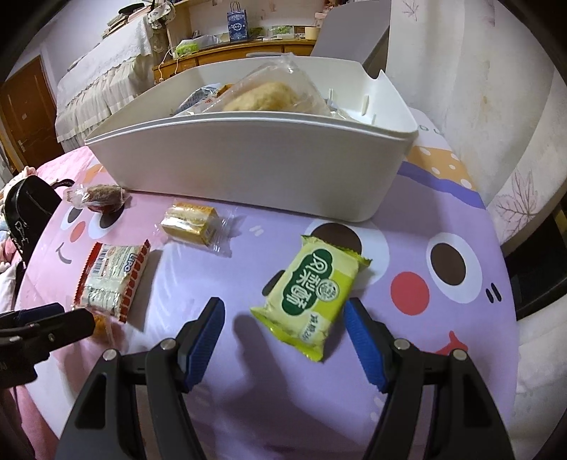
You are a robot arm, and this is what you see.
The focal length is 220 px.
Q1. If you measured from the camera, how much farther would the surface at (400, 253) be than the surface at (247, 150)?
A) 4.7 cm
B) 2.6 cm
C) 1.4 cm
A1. B) 2.6 cm

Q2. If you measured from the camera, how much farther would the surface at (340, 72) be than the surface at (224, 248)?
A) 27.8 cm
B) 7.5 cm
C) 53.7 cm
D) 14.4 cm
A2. B) 7.5 cm

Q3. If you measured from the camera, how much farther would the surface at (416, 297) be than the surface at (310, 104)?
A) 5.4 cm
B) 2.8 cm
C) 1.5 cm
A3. B) 2.8 cm

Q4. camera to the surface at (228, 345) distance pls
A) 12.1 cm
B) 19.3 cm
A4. A) 12.1 cm

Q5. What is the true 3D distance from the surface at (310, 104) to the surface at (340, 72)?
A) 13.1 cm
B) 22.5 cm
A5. B) 22.5 cm

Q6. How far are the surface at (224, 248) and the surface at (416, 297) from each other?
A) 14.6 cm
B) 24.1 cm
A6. A) 14.6 cm

